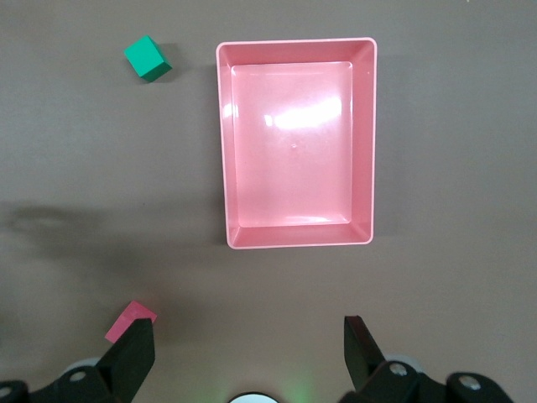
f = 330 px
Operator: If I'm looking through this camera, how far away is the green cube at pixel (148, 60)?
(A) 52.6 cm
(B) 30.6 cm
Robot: (A)
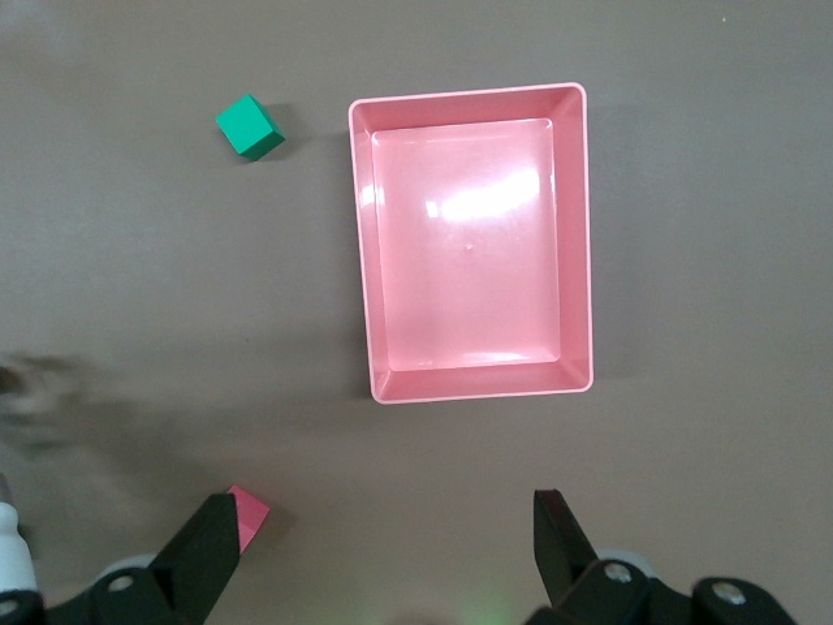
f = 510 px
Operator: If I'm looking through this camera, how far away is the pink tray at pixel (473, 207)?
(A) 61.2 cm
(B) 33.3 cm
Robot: (A)
